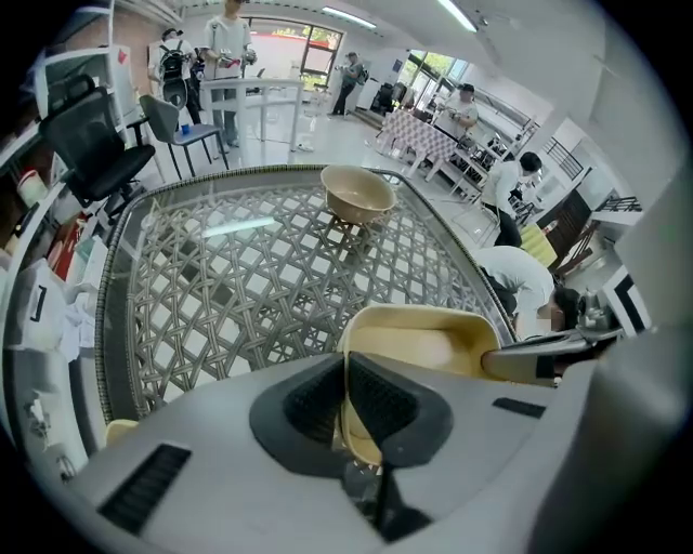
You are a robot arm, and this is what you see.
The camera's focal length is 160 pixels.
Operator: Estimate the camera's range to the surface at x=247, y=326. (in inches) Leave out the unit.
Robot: 5.9
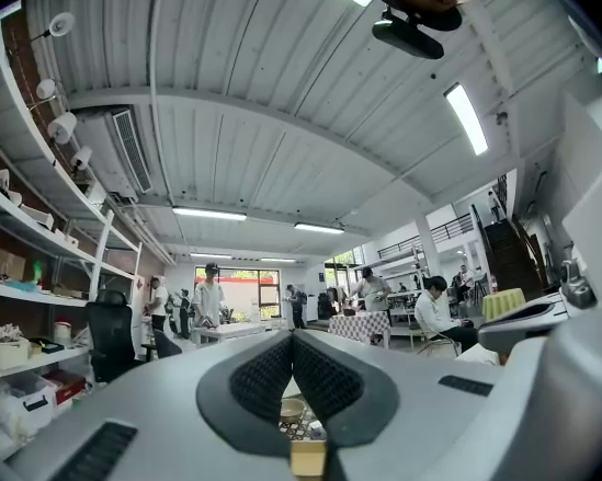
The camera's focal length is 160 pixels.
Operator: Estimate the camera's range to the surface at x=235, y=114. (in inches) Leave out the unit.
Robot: 49.8
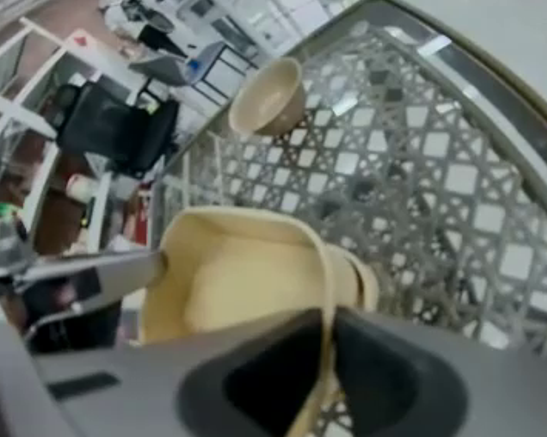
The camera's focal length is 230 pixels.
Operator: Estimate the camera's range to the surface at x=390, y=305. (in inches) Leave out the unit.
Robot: 7.0
